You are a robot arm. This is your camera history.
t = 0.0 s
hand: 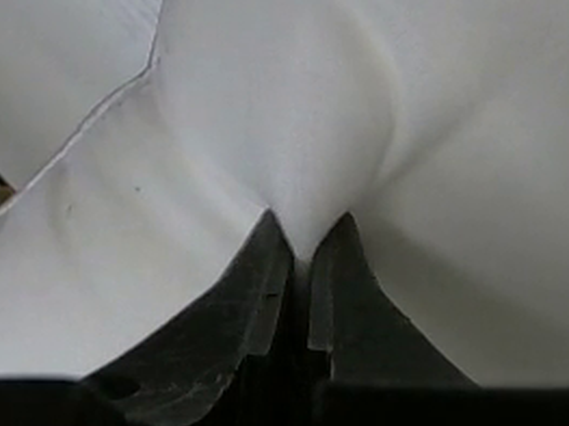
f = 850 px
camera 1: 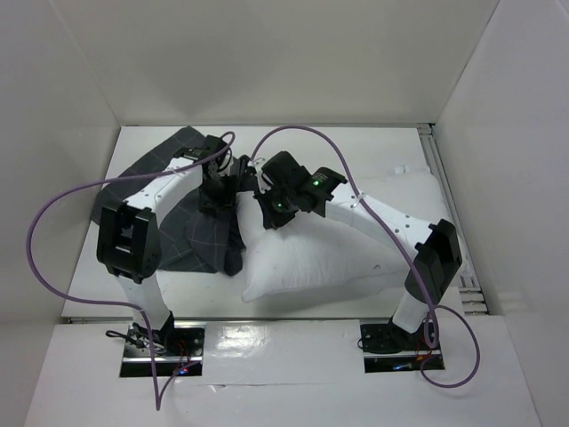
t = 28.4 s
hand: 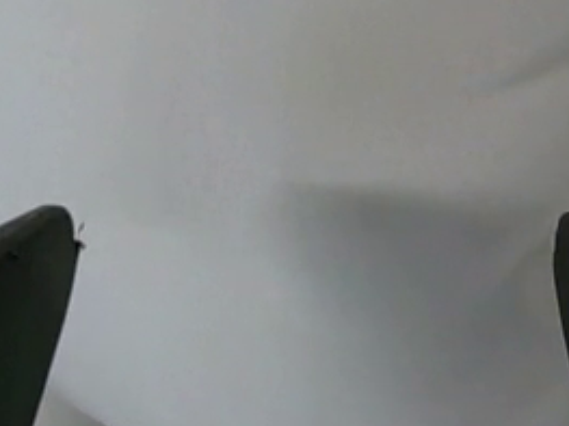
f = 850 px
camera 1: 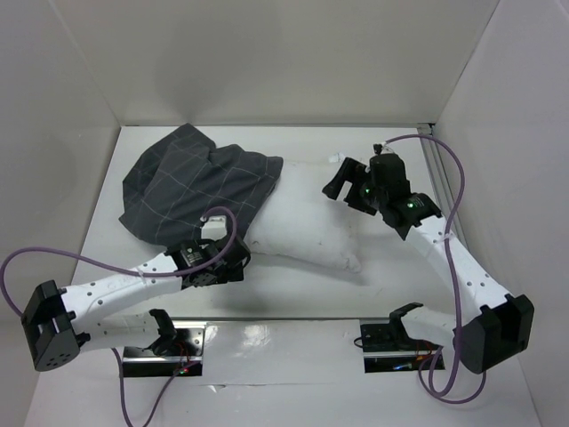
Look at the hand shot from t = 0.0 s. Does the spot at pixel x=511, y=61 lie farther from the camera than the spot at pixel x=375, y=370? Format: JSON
{"estimate": true}
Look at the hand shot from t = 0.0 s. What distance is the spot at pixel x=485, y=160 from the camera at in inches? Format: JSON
{"estimate_in": 6.5}
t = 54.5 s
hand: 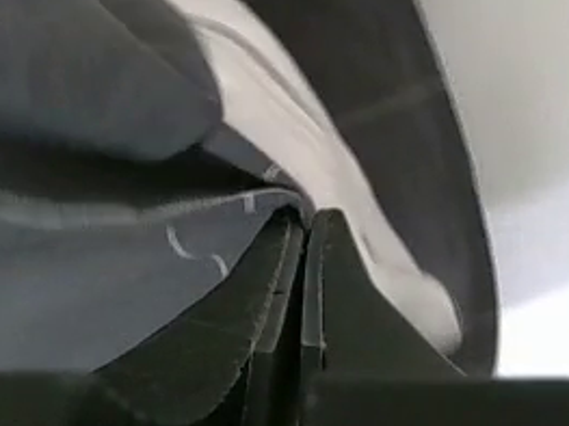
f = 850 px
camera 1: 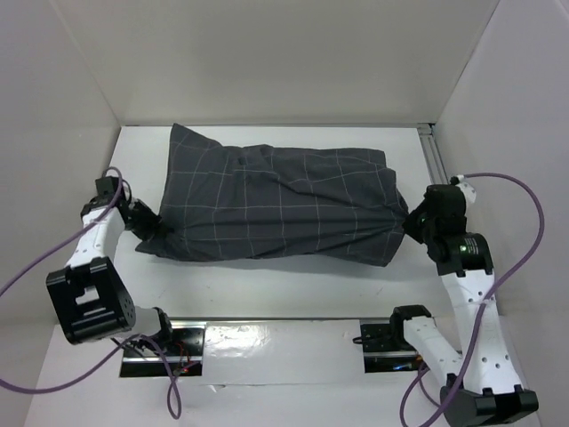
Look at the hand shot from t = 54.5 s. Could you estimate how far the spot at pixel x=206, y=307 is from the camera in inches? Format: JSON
{"estimate_in": 4.0}
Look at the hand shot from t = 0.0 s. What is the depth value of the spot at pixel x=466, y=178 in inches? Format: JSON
{"estimate_in": 6.5}
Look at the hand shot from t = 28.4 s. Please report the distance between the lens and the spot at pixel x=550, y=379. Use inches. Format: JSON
{"estimate_in": 7.6}
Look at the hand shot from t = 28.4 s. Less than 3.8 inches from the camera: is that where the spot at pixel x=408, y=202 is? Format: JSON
{"estimate": false}
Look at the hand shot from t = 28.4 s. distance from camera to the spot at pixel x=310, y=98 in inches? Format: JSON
{"estimate_in": 8.0}
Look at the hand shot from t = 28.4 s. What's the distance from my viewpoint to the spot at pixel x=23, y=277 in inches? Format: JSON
{"estimate_in": 5.2}
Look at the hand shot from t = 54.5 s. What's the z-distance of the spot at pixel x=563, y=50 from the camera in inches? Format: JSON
{"estimate_in": 13.0}
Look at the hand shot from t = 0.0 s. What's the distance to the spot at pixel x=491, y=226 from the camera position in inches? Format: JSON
{"estimate_in": 6.6}
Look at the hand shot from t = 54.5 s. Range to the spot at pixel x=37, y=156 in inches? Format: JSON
{"estimate_in": 7.9}
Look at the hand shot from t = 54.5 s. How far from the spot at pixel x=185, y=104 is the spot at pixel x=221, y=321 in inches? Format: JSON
{"estimate_in": 4.0}
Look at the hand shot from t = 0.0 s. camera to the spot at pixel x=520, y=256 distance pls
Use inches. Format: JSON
{"estimate_in": 6.7}
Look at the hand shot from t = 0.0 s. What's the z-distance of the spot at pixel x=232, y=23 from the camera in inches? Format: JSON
{"estimate_in": 6.4}
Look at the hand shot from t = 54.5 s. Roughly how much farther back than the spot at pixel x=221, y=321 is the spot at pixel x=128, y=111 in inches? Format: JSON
{"estimate_in": 3.8}
